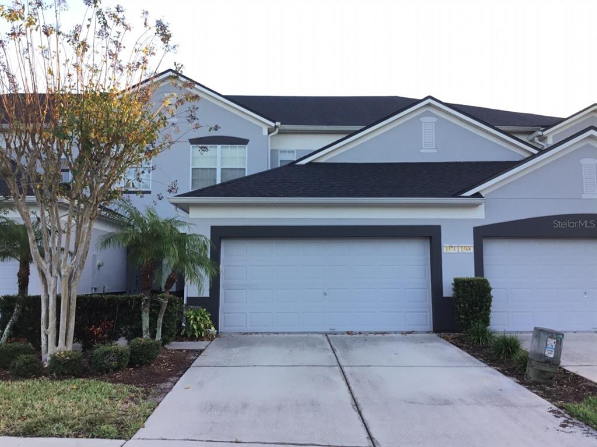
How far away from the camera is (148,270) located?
852 centimetres

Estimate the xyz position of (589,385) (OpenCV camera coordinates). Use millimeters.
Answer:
(4479, 2494, 6789)

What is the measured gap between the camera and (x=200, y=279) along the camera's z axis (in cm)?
941

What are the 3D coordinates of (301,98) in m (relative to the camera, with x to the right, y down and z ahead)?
(0.15, -5.71, 20.03)

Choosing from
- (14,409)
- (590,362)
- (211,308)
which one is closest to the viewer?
(14,409)

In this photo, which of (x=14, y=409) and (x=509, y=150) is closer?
(x=14, y=409)

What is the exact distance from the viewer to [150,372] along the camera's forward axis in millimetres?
7230

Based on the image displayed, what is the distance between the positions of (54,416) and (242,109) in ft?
39.8

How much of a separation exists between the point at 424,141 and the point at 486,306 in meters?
5.87

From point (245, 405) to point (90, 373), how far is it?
2955 mm

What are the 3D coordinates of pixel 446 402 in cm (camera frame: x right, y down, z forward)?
(200, 242, 595)

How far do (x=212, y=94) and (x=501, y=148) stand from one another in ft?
32.4

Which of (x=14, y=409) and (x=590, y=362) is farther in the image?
(x=590, y=362)

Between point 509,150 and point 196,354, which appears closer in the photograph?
point 196,354

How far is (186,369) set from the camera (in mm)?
7520

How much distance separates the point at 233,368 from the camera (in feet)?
24.8

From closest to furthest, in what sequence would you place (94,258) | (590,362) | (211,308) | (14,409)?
1. (14,409)
2. (590,362)
3. (211,308)
4. (94,258)

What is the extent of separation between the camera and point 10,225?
8.61 meters

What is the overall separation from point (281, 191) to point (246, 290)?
8.56 ft

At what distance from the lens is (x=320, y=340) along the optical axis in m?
9.95

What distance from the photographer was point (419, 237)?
1110 cm

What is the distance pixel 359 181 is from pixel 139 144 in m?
6.49

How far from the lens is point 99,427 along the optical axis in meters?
4.89
